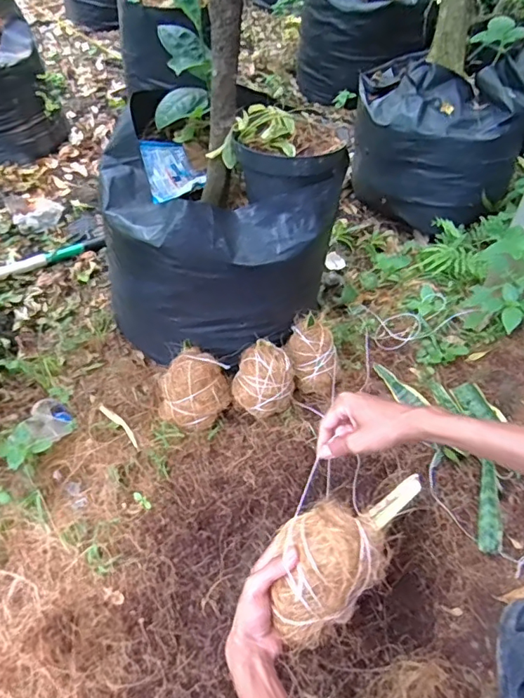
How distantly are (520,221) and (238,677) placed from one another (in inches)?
29.50

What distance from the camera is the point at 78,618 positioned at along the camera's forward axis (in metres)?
0.574

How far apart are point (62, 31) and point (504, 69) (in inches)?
52.00

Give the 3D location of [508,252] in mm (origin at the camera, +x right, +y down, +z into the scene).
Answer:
(361, -141, 749)

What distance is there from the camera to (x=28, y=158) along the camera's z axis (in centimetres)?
115.9

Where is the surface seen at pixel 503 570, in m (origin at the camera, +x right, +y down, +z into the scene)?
(0.312, 0.285, 0.658)

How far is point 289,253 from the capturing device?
661 mm

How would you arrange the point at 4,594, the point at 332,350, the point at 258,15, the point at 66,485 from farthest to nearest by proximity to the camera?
1. the point at 258,15
2. the point at 332,350
3. the point at 66,485
4. the point at 4,594

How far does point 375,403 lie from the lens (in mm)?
527

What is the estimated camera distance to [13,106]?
1.078 m

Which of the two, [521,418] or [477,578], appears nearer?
[477,578]

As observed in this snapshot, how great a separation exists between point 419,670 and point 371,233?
77.0cm

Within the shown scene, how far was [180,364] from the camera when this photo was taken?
2.363ft

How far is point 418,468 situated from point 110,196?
0.573 m

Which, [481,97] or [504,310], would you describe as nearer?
[504,310]

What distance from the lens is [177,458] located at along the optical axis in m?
0.734

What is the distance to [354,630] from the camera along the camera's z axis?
588 mm

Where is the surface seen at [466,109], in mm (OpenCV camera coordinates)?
(374, -438, 935)

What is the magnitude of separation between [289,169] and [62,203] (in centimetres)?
68.9

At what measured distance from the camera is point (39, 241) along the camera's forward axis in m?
1.028

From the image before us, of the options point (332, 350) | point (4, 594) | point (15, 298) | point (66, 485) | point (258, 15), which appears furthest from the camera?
point (258, 15)

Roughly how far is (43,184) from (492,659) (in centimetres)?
119.5

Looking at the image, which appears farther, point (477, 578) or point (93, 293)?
point (93, 293)
